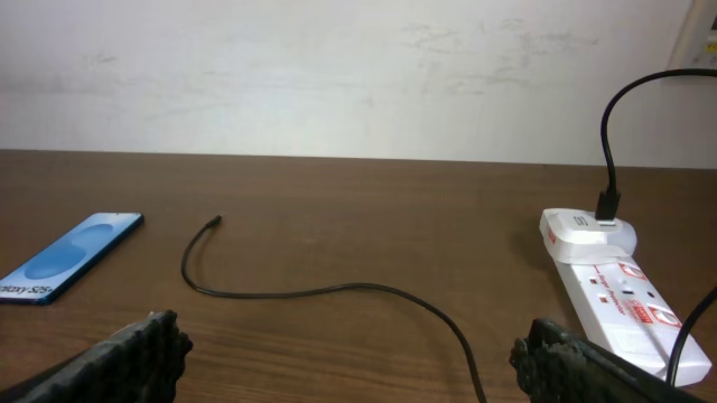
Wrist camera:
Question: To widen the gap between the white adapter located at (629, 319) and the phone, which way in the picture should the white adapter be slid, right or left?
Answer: right

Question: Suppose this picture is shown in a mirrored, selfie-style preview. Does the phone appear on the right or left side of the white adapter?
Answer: right

